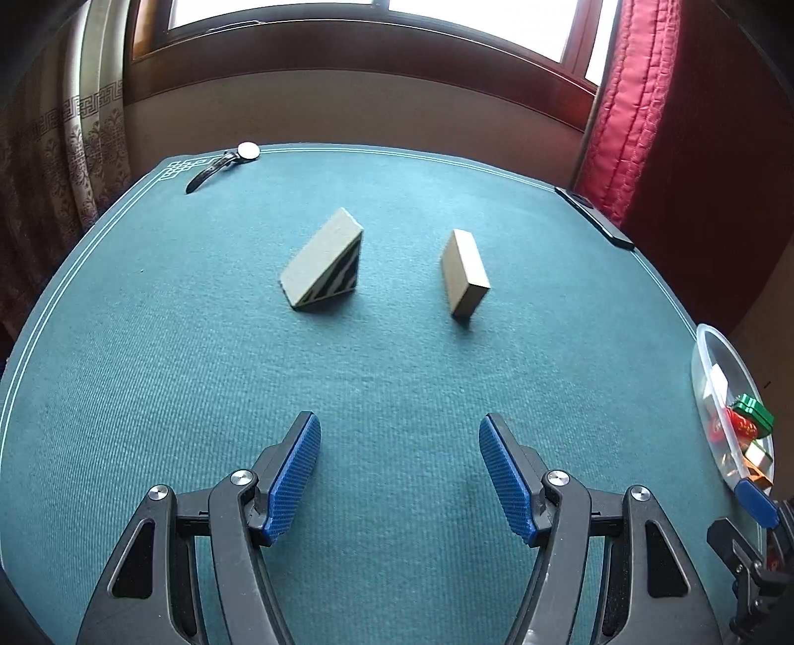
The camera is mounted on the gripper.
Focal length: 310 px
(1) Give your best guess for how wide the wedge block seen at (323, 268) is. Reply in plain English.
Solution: The span of the wedge block seen at (323, 268) from edge to edge is 4.1 centimeters.
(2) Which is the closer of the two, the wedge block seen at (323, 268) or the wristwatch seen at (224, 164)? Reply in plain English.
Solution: Looking at the wedge block seen at (323, 268) and the wristwatch seen at (224, 164), the camera sits closer to the wedge block.
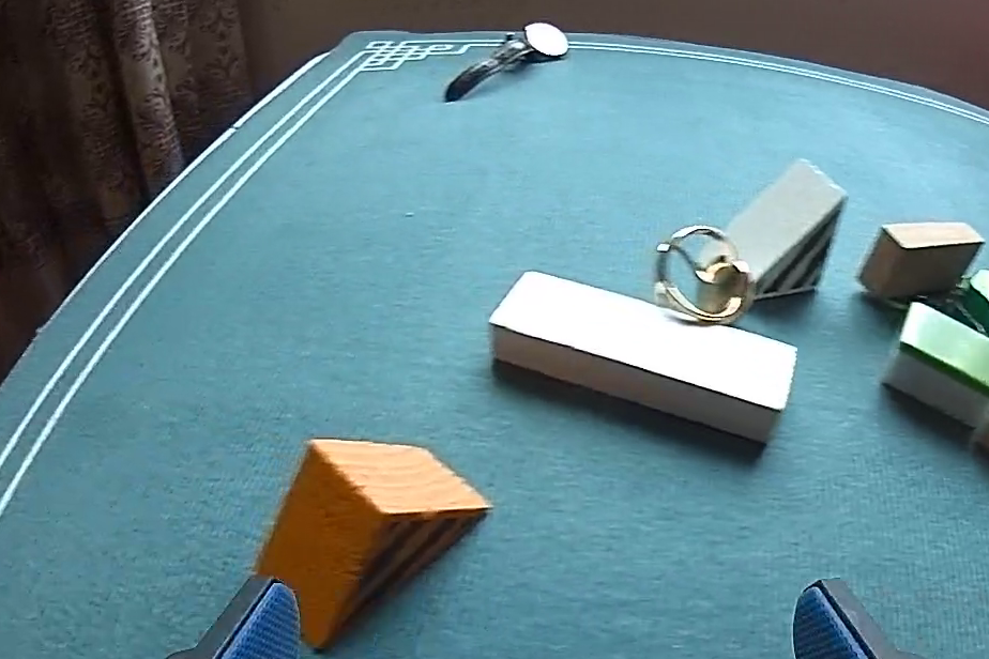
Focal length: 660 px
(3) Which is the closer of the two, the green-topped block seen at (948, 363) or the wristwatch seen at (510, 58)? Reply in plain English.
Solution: Looking at the green-topped block seen at (948, 363) and the wristwatch seen at (510, 58), the camera sits closer to the green-topped block.
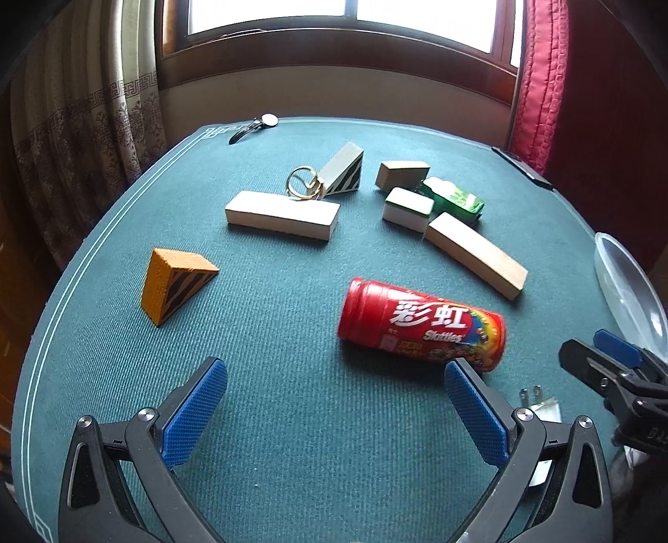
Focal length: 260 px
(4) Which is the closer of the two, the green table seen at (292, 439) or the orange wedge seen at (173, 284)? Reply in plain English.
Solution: Looking at the green table seen at (292, 439) and the orange wedge seen at (173, 284), the camera sits closer to the green table.
